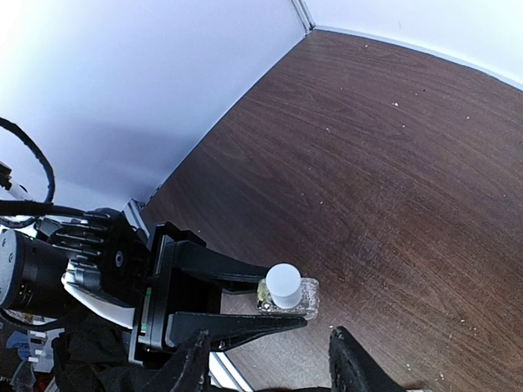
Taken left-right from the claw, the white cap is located 0.6 centimetres to the right.
